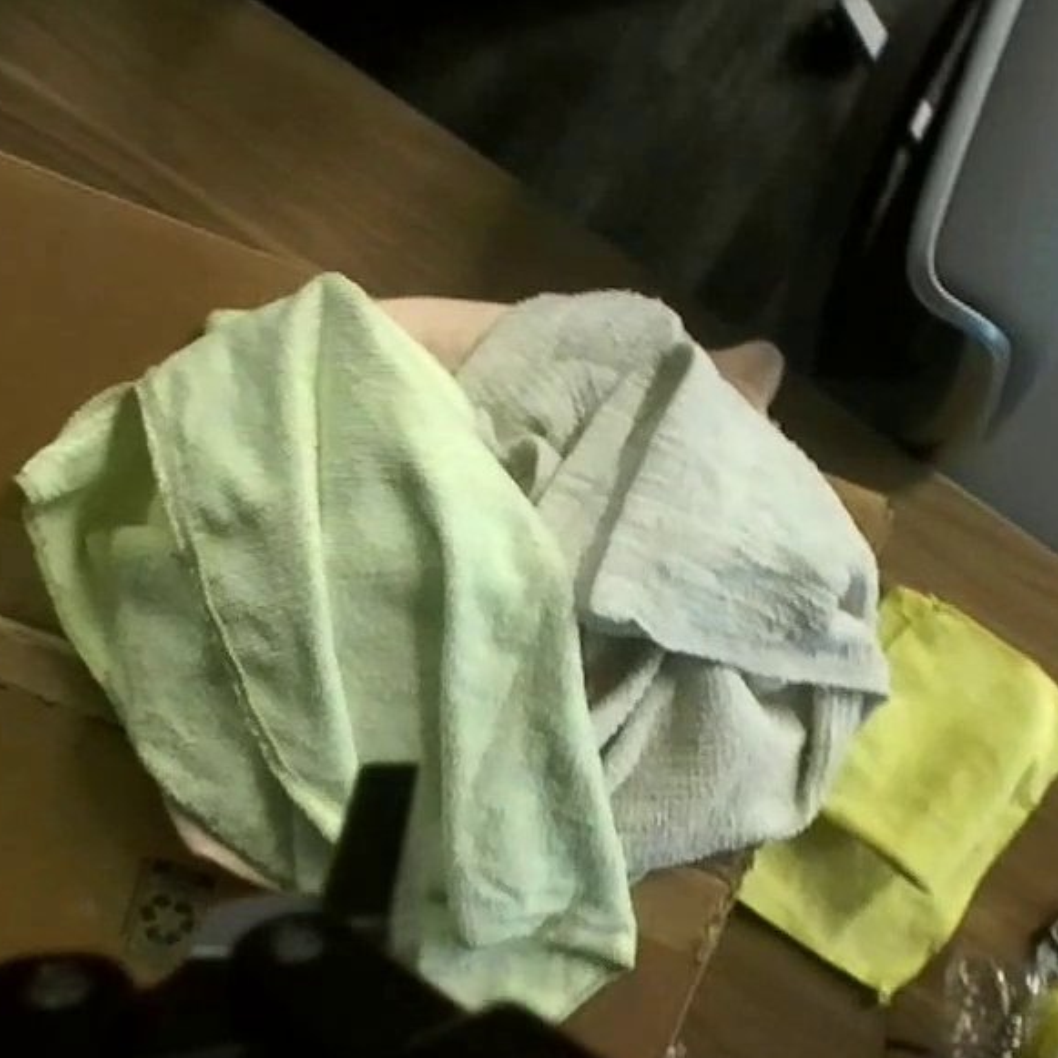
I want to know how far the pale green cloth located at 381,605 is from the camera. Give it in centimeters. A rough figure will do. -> Approx. 48cm.
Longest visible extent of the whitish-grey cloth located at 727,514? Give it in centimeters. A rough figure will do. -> Approx. 24cm.
